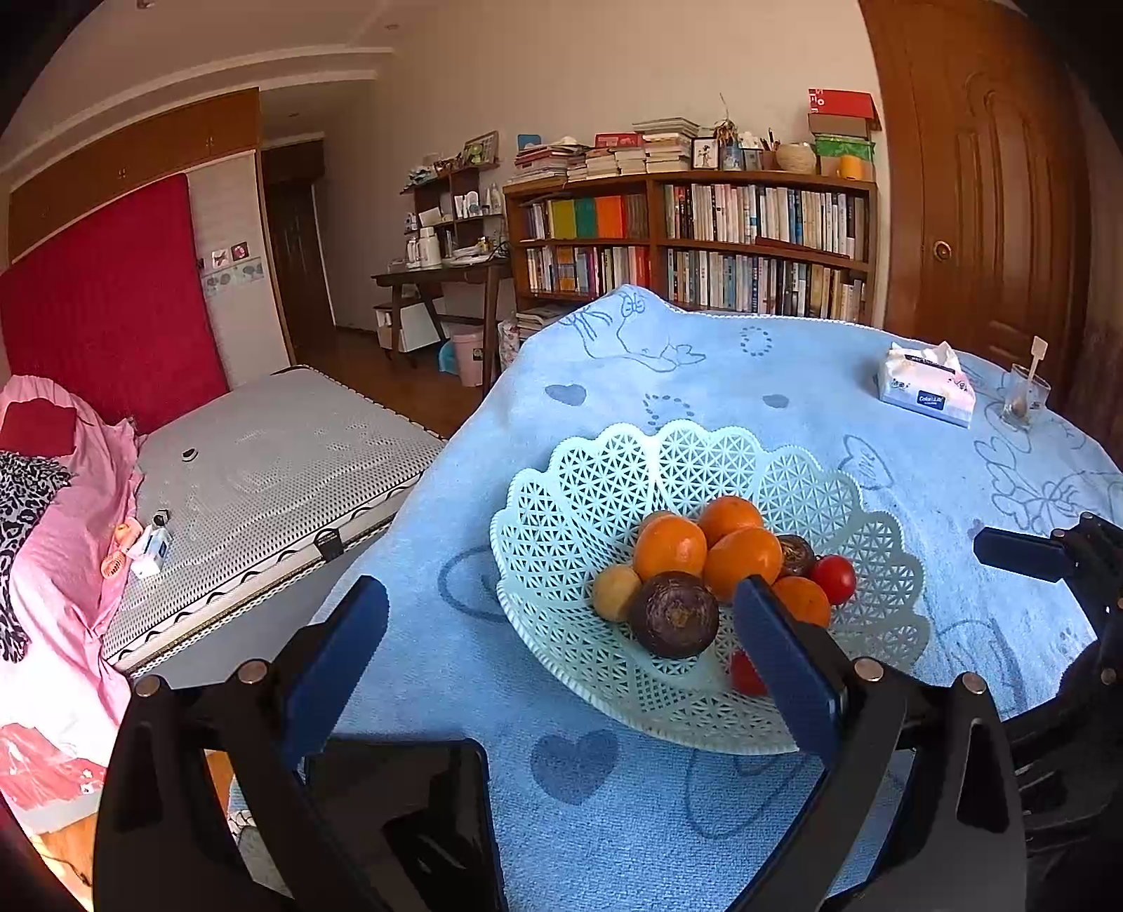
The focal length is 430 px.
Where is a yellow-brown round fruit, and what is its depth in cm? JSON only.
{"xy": [618, 581], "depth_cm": 19.5}
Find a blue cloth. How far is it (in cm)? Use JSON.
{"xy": [610, 815], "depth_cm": 12.6}
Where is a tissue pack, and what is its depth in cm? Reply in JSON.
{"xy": [906, 381], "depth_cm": 36.0}
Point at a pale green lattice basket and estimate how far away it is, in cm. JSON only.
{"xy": [567, 520], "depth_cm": 23.5}
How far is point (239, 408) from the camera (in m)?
1.569
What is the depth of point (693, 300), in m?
1.515
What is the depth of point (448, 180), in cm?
218.2
